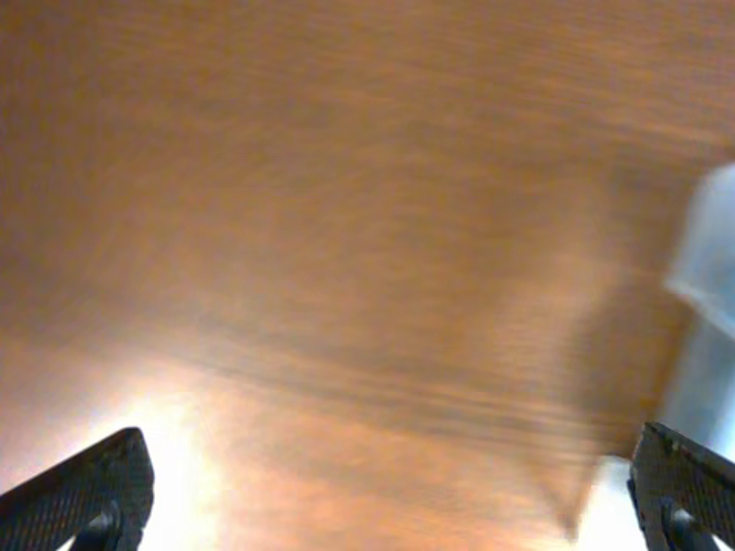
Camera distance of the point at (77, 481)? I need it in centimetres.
Approximately 7.6 centimetres
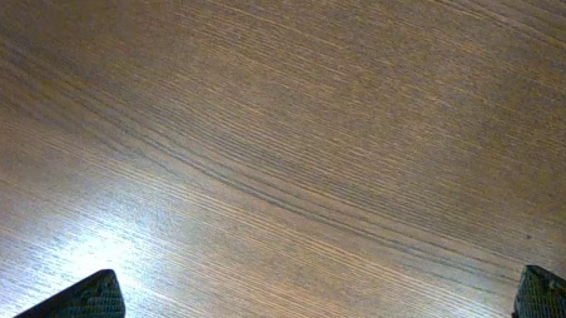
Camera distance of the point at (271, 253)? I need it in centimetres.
Approximately 30.3 centimetres
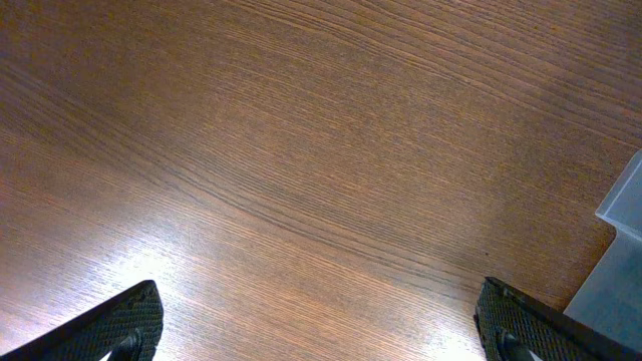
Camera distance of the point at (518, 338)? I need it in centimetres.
Approximately 7.6 centimetres
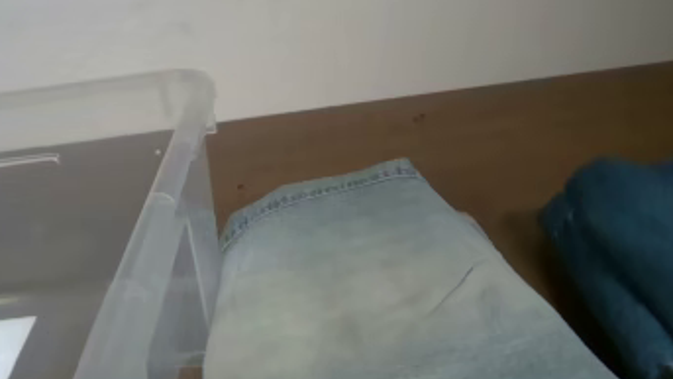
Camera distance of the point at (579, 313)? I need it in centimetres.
Approximately 35.3 centimetres
